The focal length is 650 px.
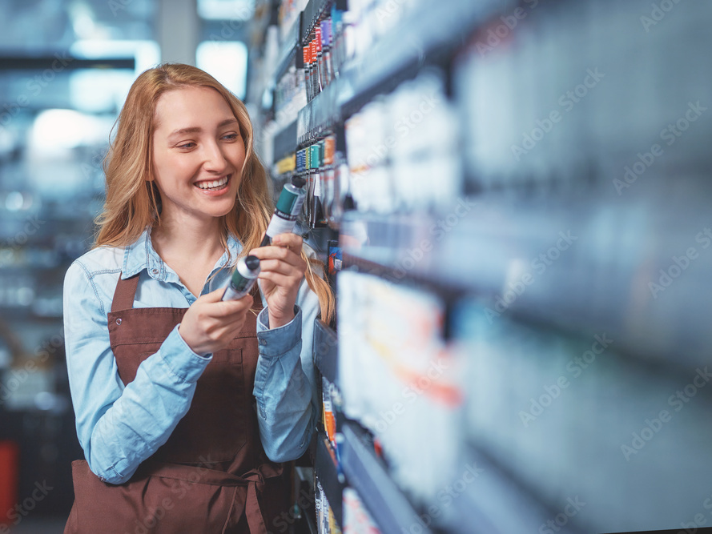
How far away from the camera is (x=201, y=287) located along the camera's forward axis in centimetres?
156

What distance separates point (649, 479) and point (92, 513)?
48.5 inches

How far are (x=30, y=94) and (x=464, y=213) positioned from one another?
4721 mm

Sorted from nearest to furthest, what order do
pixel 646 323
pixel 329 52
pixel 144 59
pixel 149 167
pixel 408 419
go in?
pixel 646 323
pixel 408 419
pixel 329 52
pixel 149 167
pixel 144 59

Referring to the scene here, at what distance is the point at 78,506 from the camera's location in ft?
4.81

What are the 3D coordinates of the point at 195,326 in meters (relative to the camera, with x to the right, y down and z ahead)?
(-0.30, 0.11, 1.20)

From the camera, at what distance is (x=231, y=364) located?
4.83 feet

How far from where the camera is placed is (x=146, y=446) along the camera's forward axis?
1.34 meters

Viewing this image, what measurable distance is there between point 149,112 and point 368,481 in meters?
0.95

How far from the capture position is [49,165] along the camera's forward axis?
4578 millimetres

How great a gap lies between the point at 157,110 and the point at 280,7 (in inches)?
40.5

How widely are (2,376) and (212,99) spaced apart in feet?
12.0

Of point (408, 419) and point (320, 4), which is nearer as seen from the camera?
point (408, 419)

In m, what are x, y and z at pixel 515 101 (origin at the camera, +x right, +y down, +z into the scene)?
(0.15, -0.16, 0.62)

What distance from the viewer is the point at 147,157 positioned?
147 centimetres

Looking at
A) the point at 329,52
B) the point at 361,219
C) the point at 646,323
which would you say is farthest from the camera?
the point at 329,52

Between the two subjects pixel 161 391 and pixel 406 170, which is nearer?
pixel 406 170

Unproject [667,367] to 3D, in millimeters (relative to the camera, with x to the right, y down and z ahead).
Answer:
(285, 92, 602)

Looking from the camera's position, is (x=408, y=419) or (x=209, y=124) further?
(x=209, y=124)

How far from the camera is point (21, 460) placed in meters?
3.91

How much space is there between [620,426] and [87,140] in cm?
463

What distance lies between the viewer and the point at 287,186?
3.48ft

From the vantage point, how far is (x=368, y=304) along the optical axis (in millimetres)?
1028
